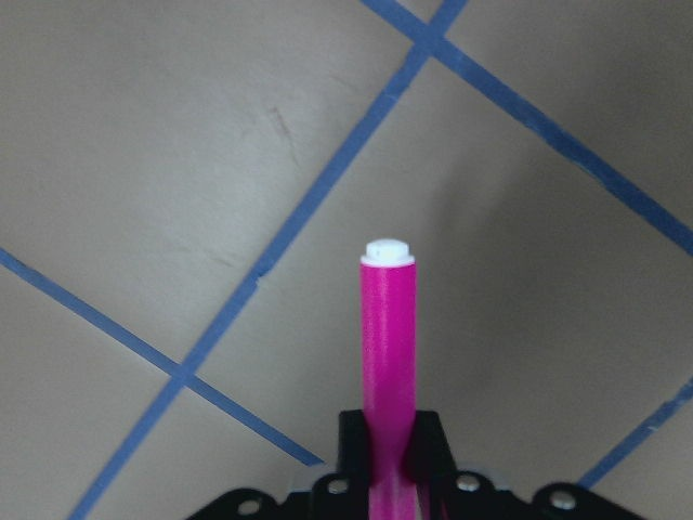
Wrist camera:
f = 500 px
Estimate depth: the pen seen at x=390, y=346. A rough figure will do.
6 in.
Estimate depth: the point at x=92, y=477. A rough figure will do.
14 in.
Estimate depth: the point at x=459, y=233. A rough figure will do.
11 in.
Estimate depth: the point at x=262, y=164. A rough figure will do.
11 in.
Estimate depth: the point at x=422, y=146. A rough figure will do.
10 in.
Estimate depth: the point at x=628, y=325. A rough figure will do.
11 in.
